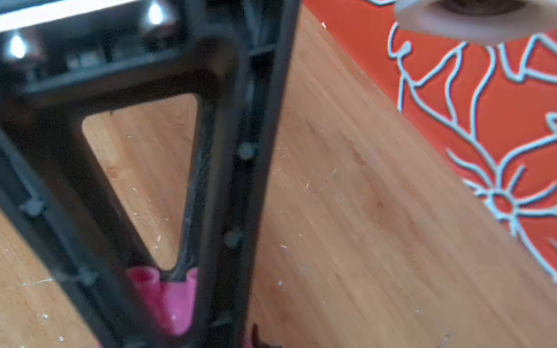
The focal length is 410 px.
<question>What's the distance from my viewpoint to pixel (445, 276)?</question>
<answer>roughly 458 mm</answer>
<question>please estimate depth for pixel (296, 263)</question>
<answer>roughly 371 mm</answer>
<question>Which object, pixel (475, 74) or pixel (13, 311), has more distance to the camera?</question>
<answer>pixel (475, 74)</answer>
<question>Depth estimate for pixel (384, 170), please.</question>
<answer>roughly 514 mm</answer>
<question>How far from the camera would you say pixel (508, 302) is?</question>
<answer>roughly 481 mm</answer>
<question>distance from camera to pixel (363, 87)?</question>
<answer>roughly 607 mm</answer>
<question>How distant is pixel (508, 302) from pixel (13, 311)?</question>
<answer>roughly 449 mm</answer>
